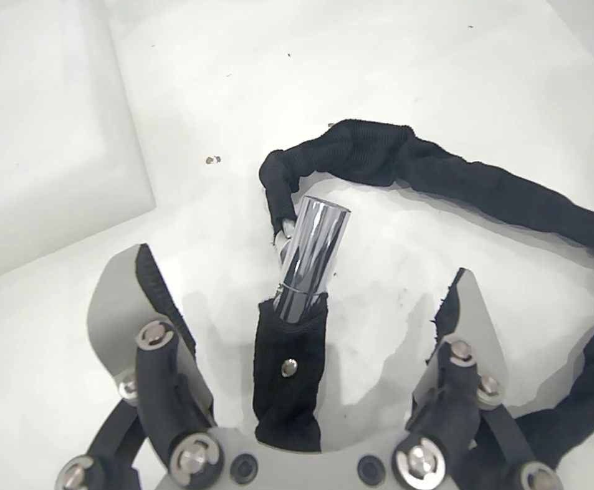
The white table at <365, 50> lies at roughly 22.1 centimeters from the camera.
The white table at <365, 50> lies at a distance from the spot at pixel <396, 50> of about 2.3 centimeters.
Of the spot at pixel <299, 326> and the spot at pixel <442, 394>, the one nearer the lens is the spot at pixel <442, 394>.
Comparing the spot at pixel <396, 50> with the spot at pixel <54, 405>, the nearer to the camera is the spot at pixel <54, 405>.
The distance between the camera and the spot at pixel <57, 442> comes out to 12.8 centimeters.
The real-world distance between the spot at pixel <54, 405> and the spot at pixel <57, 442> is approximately 1.7 centimeters.
